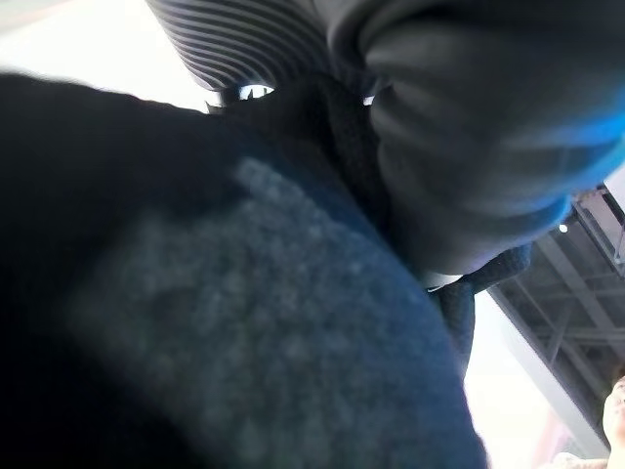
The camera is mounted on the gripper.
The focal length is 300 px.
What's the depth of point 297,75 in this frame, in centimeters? It's about 7.7 centimeters away.
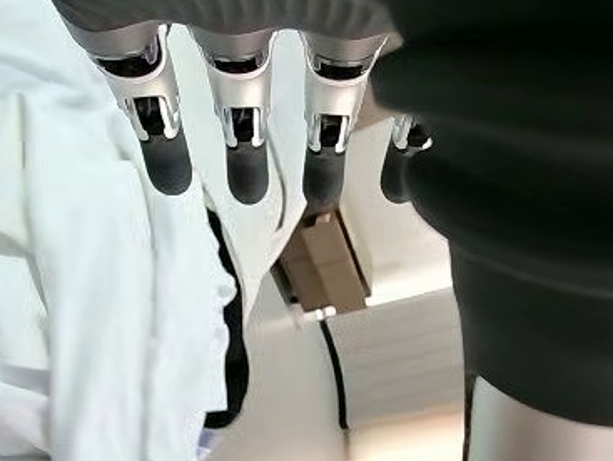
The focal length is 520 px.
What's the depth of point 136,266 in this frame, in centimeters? It's about 29.4 centimeters away.
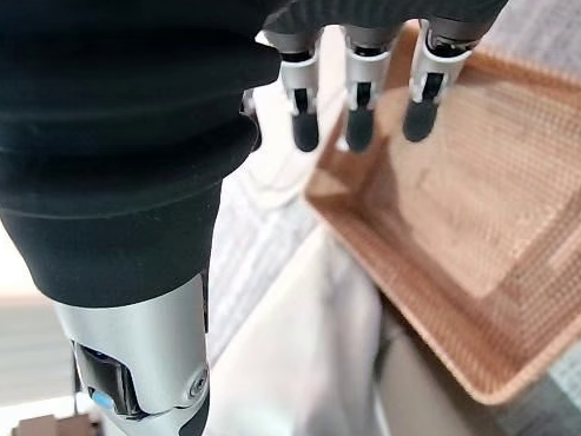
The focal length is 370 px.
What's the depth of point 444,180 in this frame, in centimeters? It's about 50.3 centimeters away.
